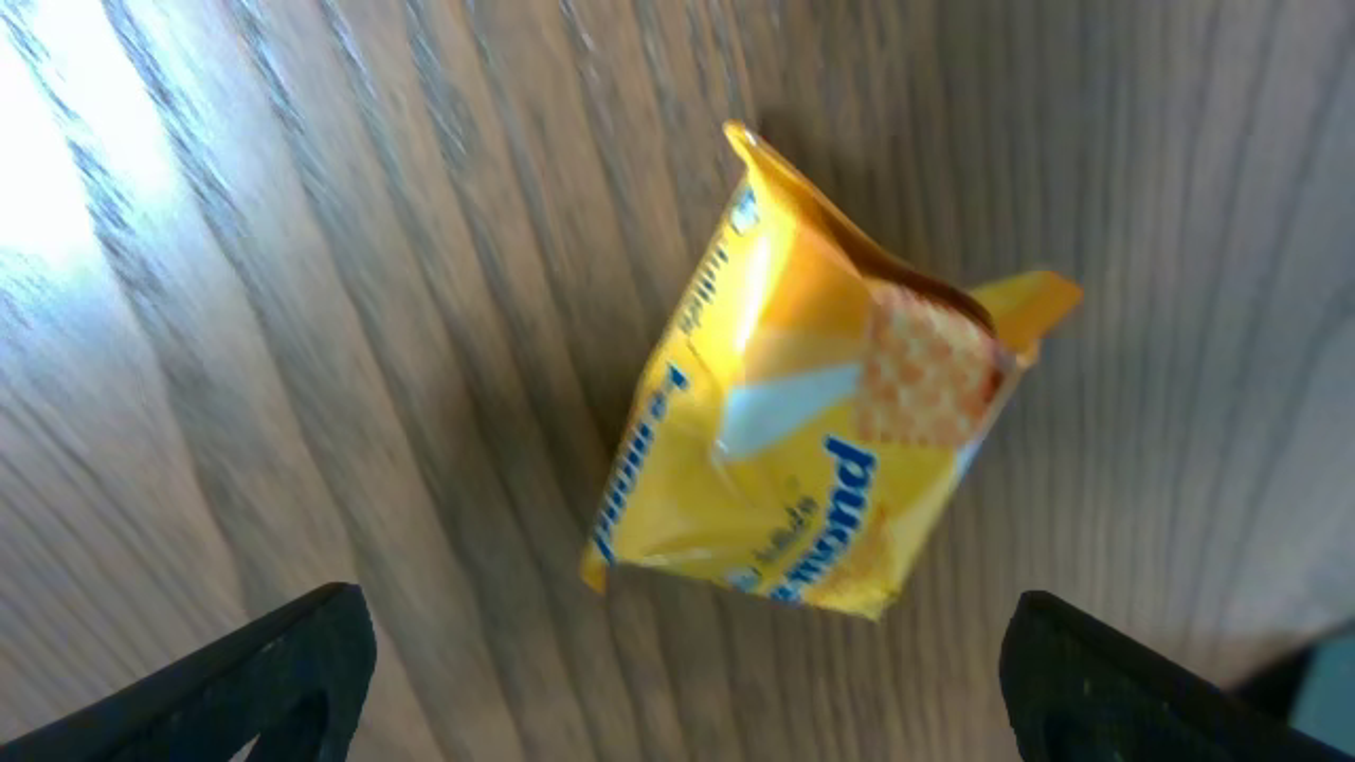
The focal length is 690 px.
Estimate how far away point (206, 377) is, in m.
0.101
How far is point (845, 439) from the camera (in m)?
0.101
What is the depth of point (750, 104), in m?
0.106
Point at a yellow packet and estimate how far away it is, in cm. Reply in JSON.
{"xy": [835, 369], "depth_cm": 9.7}
